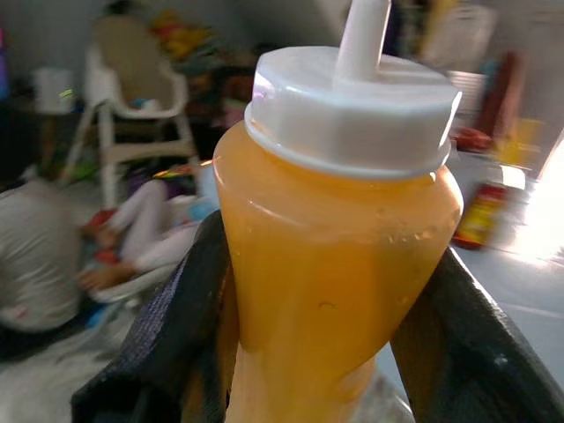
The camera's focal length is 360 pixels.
The camera is separated from the surface at (219,250) by six centimetres.
Relative to the camera, the surface at (194,260) sits at a depth of six centimetres.
The estimated depth of the surface at (31,197) from the camera is ninety-two centimetres.
From the surface at (194,260) to the surface at (32,183) it is one hundred six centimetres.
From where the picture was taken, the surface at (32,183) is about ninety-two centimetres away.
distance from the surface at (219,250) to the surface at (382,307) is roughly three centimetres
